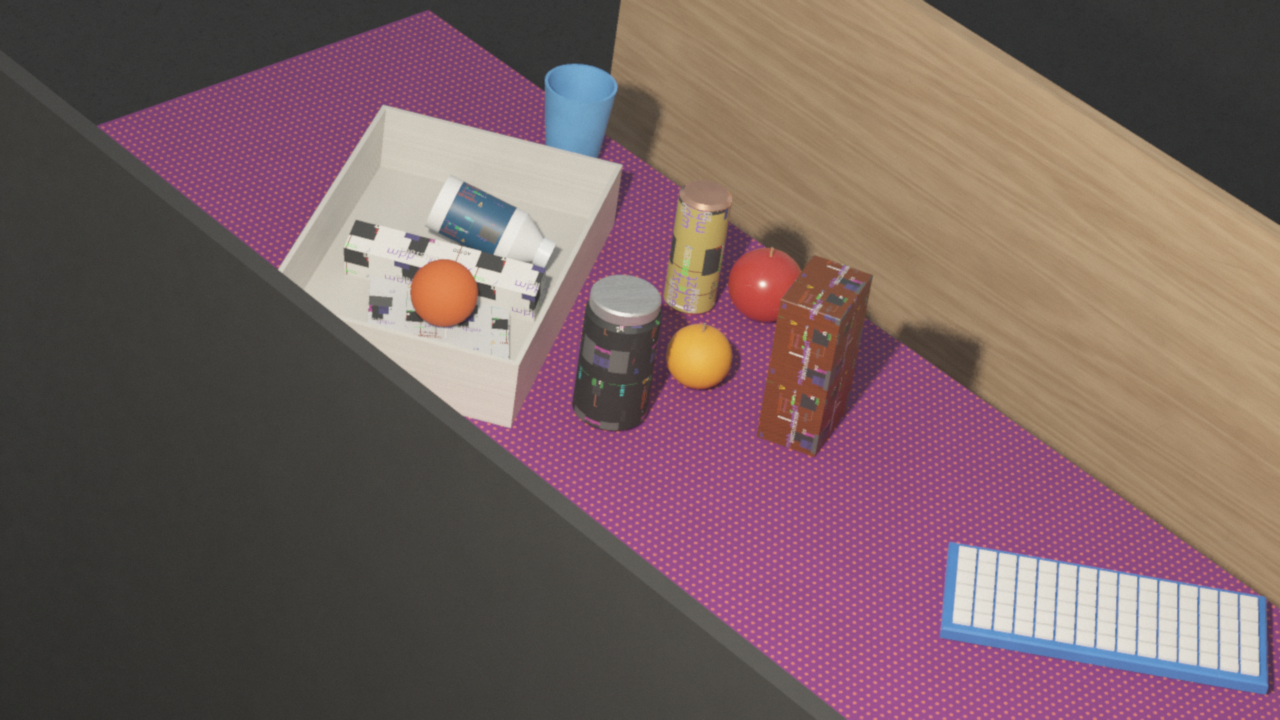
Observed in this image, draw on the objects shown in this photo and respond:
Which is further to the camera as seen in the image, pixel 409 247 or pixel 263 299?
pixel 409 247

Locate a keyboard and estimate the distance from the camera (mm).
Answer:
(1105,618), 3452 mm

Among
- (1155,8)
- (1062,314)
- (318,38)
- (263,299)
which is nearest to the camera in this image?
(263,299)

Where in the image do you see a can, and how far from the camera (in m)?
(697, 247), 3.739 m

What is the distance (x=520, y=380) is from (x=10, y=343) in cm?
51.1

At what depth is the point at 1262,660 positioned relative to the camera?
3435mm

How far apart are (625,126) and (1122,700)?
4.489 feet

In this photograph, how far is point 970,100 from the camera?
160.38 inches

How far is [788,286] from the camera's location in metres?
3.759

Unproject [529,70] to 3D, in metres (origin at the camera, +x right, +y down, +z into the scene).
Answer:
(-0.171, -0.447, 5.785)

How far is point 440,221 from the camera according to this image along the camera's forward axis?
3.767 meters

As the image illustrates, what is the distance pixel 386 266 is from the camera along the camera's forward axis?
3741 mm

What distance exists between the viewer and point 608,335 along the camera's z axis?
139.64 inches

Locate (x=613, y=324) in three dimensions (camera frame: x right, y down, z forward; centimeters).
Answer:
(-2.5, -3.4, 354.4)

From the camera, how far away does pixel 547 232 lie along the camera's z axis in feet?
12.713

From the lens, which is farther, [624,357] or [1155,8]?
[1155,8]

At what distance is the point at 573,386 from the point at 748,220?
79.8cm

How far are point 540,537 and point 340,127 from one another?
0.996m

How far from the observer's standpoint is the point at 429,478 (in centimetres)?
320.3
